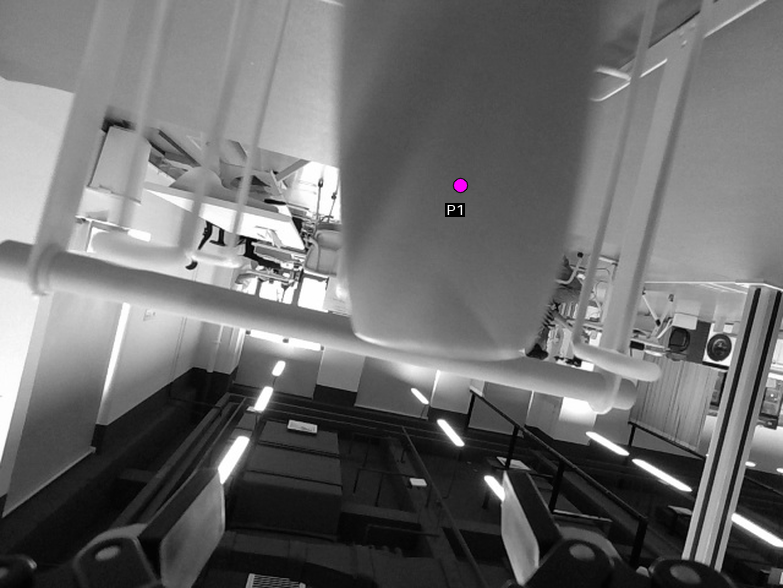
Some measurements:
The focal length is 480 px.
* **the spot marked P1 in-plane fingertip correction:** Right by 3 cm / up by 10 cm
